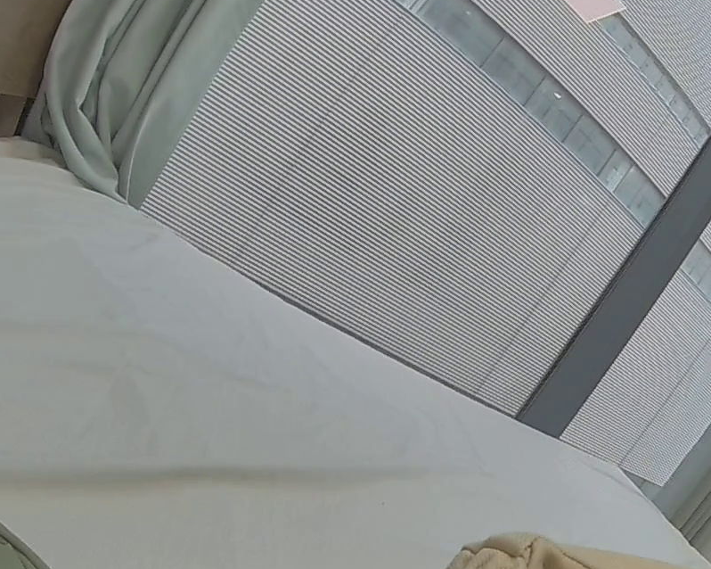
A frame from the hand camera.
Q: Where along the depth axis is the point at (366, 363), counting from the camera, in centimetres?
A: About 99.5 centimetres
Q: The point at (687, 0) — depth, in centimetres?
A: About 108.7 centimetres
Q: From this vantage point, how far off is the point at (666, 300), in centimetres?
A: About 127.4 centimetres
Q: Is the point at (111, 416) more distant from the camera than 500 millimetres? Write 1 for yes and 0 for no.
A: 0
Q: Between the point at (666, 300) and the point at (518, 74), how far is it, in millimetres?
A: About 865 millimetres
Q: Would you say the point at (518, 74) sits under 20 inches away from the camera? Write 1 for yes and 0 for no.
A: 0
